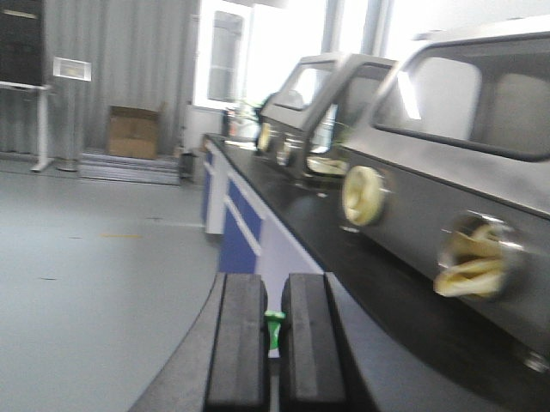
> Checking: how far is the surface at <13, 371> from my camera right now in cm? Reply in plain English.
The surface at <13, 371> has a depth from the camera of 142.6 cm.
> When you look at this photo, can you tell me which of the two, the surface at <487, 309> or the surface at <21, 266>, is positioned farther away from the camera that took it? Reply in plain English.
Between the surface at <21, 266> and the surface at <487, 309>, the one that lies farther from the camera is the surface at <21, 266>.
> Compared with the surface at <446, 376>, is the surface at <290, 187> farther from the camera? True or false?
true
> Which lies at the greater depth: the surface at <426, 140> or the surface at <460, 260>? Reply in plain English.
Of the pair the surface at <426, 140> and the surface at <460, 260>, the one farther out is the surface at <426, 140>.
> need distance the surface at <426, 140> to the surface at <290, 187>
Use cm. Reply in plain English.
distance from the surface at <426, 140> to the surface at <290, 187> is roughly 80.2 cm
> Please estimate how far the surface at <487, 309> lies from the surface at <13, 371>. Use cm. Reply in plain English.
The distance of the surface at <487, 309> from the surface at <13, 371> is about 147.9 cm.
